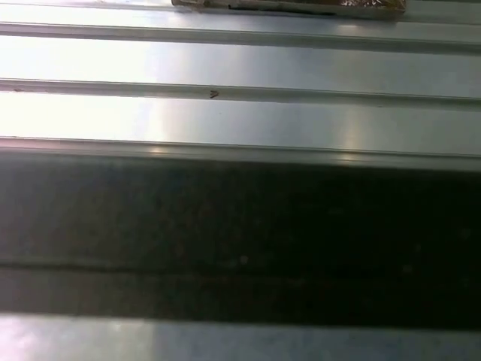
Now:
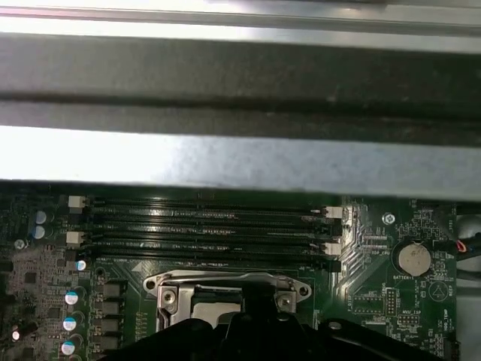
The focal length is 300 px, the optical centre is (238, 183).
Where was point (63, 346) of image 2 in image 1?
out of view
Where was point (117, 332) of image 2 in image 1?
out of view
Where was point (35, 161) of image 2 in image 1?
out of view
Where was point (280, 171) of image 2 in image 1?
out of view
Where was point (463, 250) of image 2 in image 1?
out of view
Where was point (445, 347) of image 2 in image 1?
out of view
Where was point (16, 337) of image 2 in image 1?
out of view
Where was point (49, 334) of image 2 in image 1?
out of view
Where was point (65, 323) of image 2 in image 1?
out of view
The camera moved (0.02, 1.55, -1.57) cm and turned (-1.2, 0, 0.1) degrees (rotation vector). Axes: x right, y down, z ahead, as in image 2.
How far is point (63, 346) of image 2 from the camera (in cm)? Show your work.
In image 1: out of view, so can't triangulate
Depth ≈ 17.1 cm
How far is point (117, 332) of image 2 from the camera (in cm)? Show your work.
In image 1: out of view, so can't triangulate
Depth ≈ 17.9 cm
